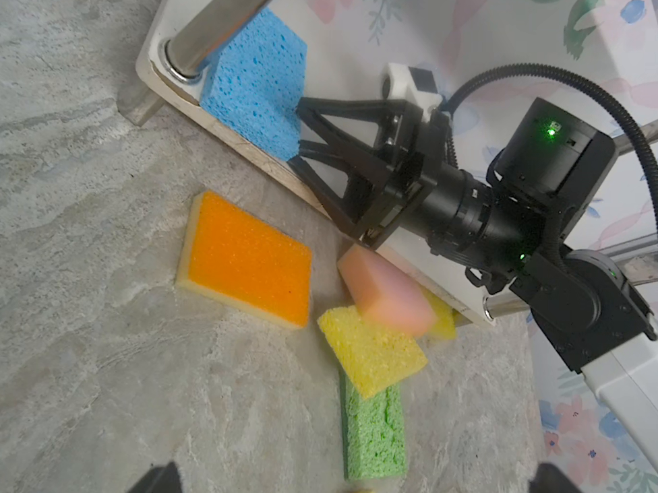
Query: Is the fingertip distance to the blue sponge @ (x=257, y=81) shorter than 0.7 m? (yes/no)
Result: Yes.
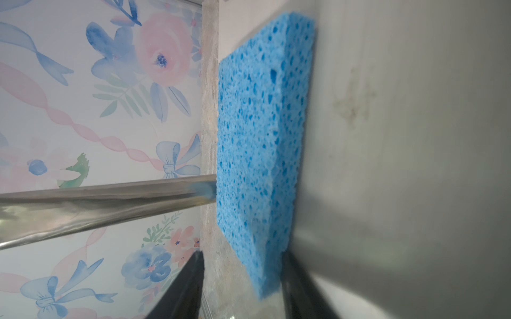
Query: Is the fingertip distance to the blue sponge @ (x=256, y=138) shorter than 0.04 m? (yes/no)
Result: No.
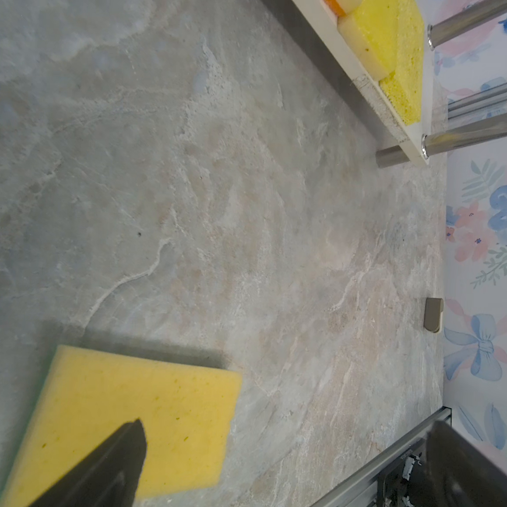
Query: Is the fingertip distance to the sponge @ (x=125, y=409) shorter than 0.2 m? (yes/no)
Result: Yes.
